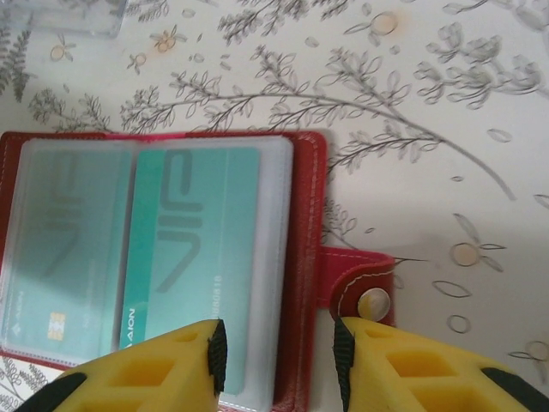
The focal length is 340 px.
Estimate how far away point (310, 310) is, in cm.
11.8
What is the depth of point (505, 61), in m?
0.114
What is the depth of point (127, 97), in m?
0.155
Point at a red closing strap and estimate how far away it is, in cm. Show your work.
Location: (352, 272)
Endpoints: (320, 282), (393, 288)
Size in pixels = sqrt((393 - 320)^2 + (288 - 282)^2) = 73 px
Actual size: about 2.5 cm
Distance = focal length * actual size / size in pixels = 340 * 2.5 / 73 = 11.6 cm
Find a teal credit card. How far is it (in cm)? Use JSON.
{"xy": [195, 195], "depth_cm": 12.8}
